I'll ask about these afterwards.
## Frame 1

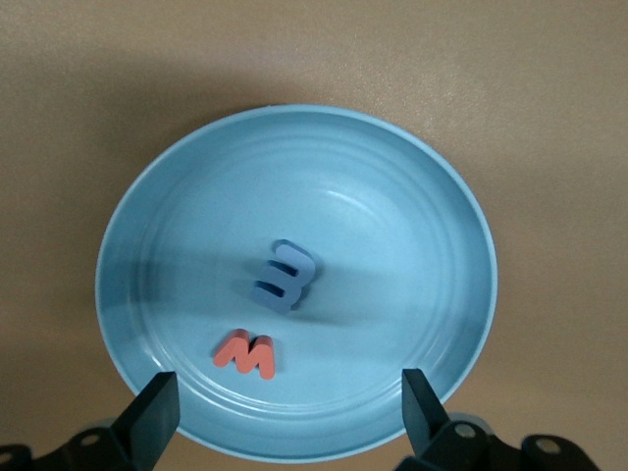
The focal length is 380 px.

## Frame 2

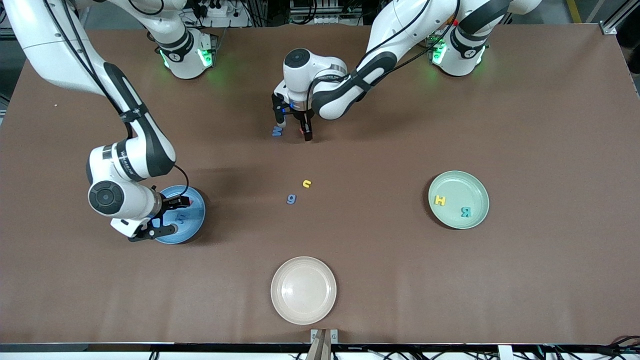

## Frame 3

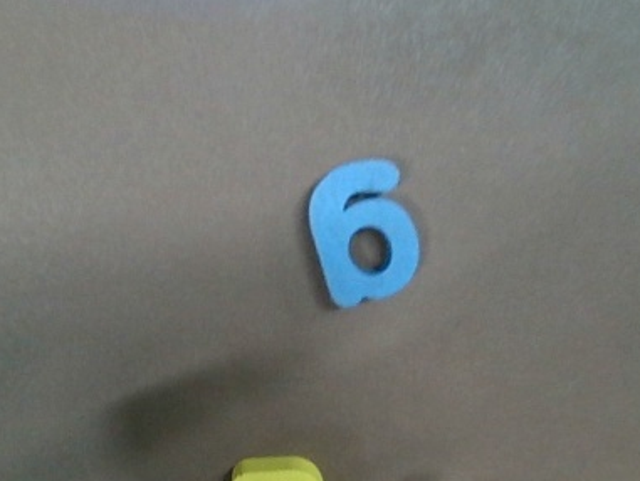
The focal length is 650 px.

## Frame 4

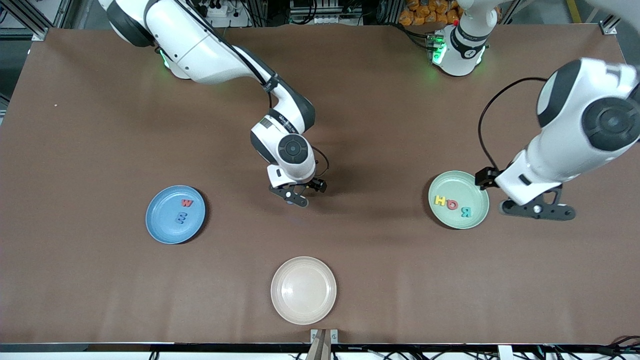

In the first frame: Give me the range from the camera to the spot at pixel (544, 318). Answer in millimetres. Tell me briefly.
About 226 mm from the camera.
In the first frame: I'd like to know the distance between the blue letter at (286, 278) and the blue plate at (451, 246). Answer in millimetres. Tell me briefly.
Straight line: 88 mm.
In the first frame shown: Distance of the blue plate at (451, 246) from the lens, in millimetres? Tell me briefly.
It's 199 mm away.
